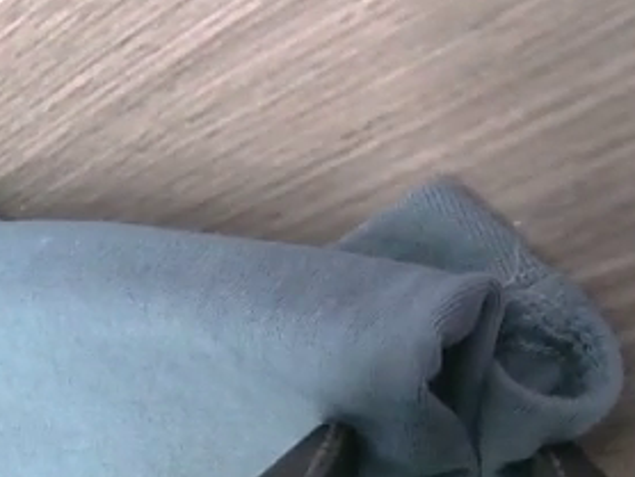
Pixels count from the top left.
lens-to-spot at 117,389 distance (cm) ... 17.9
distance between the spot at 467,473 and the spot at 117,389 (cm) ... 7.5
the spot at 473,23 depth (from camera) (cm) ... 14.7
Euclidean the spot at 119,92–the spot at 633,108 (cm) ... 10.6
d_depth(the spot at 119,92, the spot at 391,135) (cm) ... 3.6
